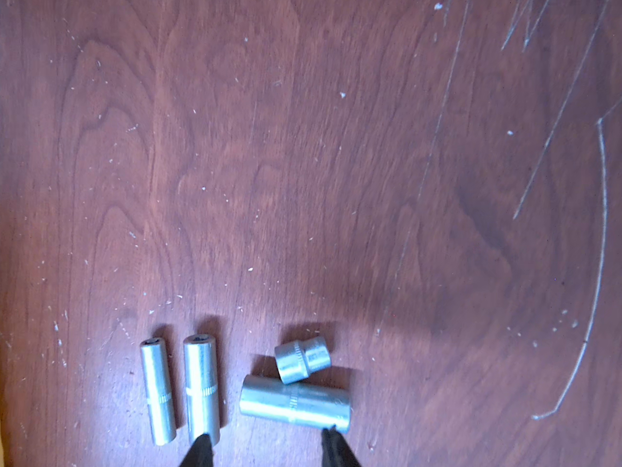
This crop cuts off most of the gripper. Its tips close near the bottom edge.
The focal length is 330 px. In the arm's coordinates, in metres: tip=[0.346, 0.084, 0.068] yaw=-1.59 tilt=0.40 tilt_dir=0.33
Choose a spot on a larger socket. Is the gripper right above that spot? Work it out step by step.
Larger socket: at (295, 402)
Going straight down, the gripper lands at: (292, 387)
Offset right in the picture ≈ 0.002 m
Offset up in the picture ≈ -0.006 m
Picture right, in the arm's axes = (cos(yaw), sin(yaw)) = (cos(-1.59), sin(-1.59)) = (-0.019, -1.000)
Picture up, in the arm's axes = (-sin(yaw), cos(yaw)) = (1.000, -0.019)
Move = offset right · picture right + offset up · picture up = 0.002 · (-0.019, -1.000) + (-0.006) · (1.000, -0.019) = (-0.006, -0.002) m
New position = tip + move = (0.346, 0.084) + (-0.006, -0.002) = (0.340, 0.082) m
Length of the move = √((-0.006)² + (-0.002)²) = 0.006 m
Lined up (within 0.02 m)? 0.006 < 0.02, so yes
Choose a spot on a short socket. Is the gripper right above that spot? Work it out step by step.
Short socket: at (303, 365)
Going straight down, the gripper lands at: (292, 387)
Offset right in the picture ≈ 0.005 m
Offset up in the picture ≈ 0.009 m
Picture right, in the arm's axes = (cos(yaw), sin(yaw)) = (cos(-1.59), sin(-1.59)) = (-0.019, -1.000)
Picture up, in the arm's axes = (-sin(yaw), cos(yaw)) = (1.000, -0.019)
Move = offset right · picture right + offset up · picture up = 0.005 · (-0.019, -1.000) + 0.009 · (1.000, -0.019) = (0.009, -0.005) m
New position = tip + move = (0.346, 0.084) + (0.009, -0.005) = (0.355, 0.079) m
Length of the move = √(0.009² + (-0.005)²) = 0.010 m
Lined up (within 0.02 m)? 0.010 < 0.02, so yes
